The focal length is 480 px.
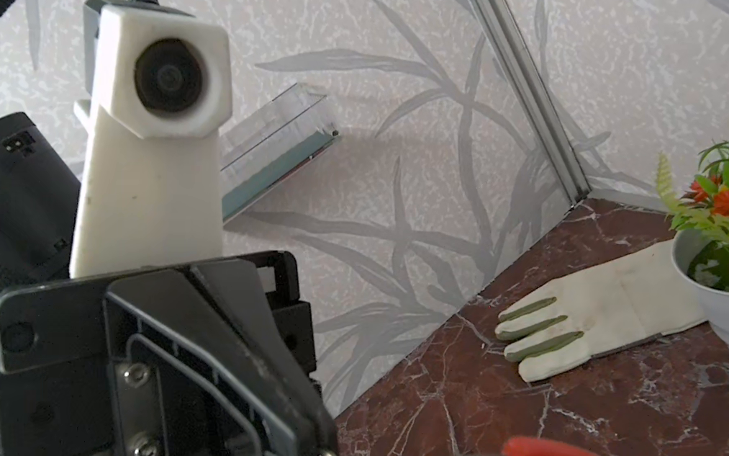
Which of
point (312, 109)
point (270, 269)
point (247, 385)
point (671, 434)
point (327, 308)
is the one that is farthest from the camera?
point (327, 308)

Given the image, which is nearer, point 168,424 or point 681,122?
point 168,424

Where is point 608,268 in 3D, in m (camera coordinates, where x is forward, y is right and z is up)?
(0.623, 0.307, -0.049)

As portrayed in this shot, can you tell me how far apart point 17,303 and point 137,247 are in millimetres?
44

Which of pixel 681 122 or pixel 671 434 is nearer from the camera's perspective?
pixel 671 434

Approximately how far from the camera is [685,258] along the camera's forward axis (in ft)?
1.466

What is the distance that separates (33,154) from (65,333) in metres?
0.105

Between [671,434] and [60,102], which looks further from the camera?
[60,102]

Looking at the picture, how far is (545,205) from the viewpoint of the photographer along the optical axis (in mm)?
861

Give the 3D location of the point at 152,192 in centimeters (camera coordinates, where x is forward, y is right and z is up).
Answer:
(16.0, -7.1, 1.1)

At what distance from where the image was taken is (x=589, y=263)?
67.2 centimetres

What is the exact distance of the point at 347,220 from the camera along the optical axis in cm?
76.0

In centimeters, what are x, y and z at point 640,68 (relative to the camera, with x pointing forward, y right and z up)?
(61.2, 33.8, 18.3)

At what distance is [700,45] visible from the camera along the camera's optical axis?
1.739 ft

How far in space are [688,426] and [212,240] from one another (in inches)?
17.87

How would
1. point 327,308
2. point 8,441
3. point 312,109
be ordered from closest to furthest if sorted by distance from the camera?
point 8,441
point 312,109
point 327,308

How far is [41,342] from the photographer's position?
12.8 centimetres

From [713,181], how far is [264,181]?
0.456 metres

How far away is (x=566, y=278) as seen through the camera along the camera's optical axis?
64.5 centimetres

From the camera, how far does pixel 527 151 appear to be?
2.727 ft

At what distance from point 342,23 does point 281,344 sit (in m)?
0.657

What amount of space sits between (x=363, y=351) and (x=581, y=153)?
1.544 ft

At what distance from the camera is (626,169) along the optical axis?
0.746m
